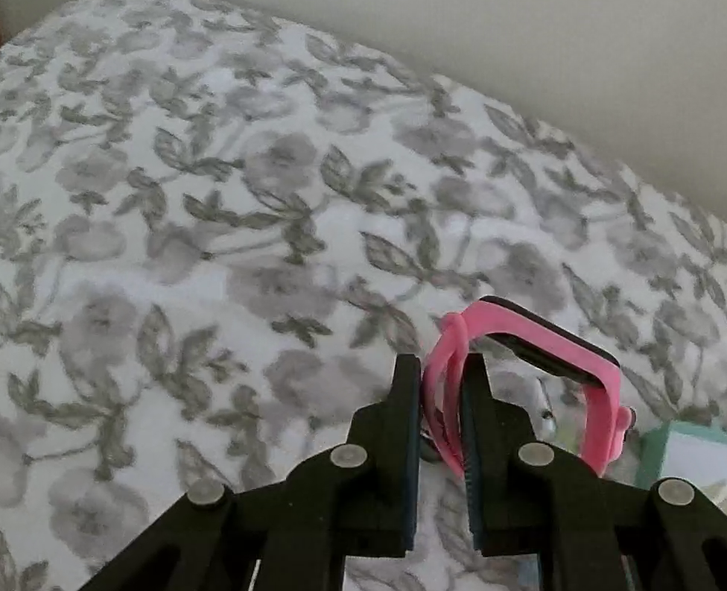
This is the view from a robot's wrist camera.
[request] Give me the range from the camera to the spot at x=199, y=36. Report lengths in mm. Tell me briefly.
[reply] The depth of the spot at x=199, y=36 is 432mm.
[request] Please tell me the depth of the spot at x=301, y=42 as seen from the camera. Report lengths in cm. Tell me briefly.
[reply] Relative to the camera, the spot at x=301, y=42 sits at a depth of 43.6cm.
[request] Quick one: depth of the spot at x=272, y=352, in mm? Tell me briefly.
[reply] In this image, the depth of the spot at x=272, y=352 is roughly 274mm.
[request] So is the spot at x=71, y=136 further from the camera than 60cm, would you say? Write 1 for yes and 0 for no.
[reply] 0
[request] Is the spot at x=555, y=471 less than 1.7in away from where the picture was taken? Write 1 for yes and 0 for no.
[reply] 0
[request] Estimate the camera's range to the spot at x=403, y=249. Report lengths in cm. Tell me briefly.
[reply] From where the picture was taken, the spot at x=403, y=249 is about 31.7cm away.
